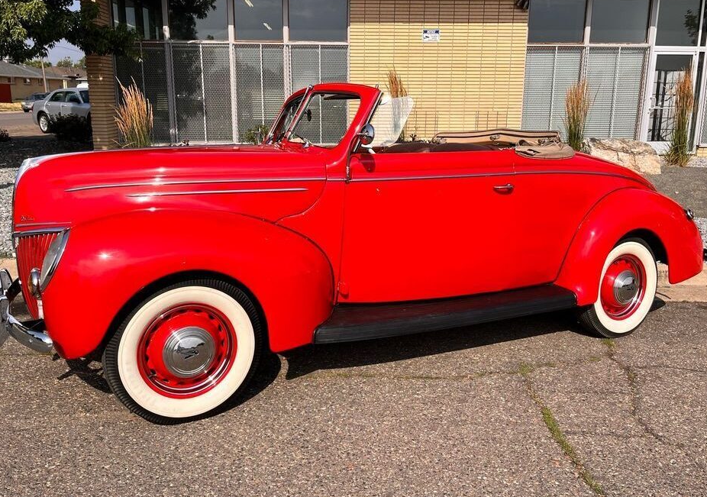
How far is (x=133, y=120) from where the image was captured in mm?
9796

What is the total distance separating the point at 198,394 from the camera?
9.92 feet

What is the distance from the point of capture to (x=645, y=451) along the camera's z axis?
282 cm

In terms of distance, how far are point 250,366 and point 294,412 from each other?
13.5 inches

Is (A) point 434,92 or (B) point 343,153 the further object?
(A) point 434,92

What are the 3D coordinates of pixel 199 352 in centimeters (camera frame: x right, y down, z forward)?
(-78, 52, 296)

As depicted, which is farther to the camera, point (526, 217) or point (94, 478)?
point (526, 217)

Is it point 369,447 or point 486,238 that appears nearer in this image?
point 369,447

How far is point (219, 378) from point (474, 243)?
69.7 inches

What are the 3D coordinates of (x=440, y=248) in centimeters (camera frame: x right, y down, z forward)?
(54, 0, 365)

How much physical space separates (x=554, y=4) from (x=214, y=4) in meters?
7.00

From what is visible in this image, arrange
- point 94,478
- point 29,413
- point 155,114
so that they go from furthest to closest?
point 155,114, point 29,413, point 94,478

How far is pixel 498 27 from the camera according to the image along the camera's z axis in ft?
39.1

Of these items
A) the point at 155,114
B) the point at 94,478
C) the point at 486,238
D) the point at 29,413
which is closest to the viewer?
the point at 94,478

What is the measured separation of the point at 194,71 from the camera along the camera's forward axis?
39.5ft

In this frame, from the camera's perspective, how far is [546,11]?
480 inches

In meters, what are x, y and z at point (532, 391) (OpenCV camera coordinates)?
(1.03, 0.82, 3.42)

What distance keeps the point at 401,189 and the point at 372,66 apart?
9220 mm

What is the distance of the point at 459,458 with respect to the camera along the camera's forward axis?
2.74 metres

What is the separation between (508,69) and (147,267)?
431 inches

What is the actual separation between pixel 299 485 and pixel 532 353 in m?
2.06

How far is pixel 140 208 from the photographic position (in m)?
3.06

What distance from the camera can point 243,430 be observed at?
295 centimetres
